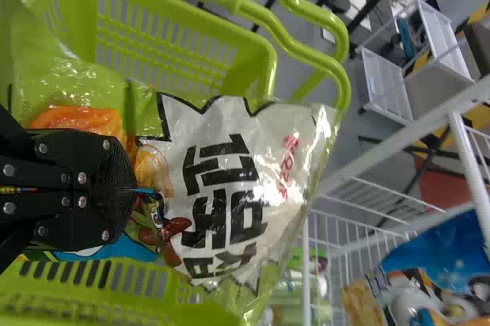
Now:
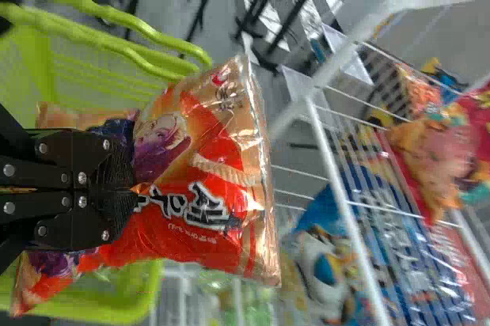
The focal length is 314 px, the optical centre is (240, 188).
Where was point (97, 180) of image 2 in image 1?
on the gripper
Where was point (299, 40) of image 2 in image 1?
[385, 20]
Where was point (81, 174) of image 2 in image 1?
on the gripper
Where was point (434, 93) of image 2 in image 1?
out of view
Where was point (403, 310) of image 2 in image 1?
out of view
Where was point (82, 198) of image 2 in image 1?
on the gripper
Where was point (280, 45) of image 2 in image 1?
[362, 23]
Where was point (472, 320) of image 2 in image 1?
out of view
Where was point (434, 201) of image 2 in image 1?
out of view
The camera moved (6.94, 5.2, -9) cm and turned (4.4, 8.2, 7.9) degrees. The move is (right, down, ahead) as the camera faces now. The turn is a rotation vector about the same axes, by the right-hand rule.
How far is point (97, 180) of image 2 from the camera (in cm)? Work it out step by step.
Match in image 1: it moves with the camera, so can't triangulate
Estimated depth ≈ 15.0 cm
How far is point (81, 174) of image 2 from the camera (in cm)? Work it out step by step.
Match in image 1: it moves with the camera, so can't triangulate
Estimated depth ≈ 13.1 cm
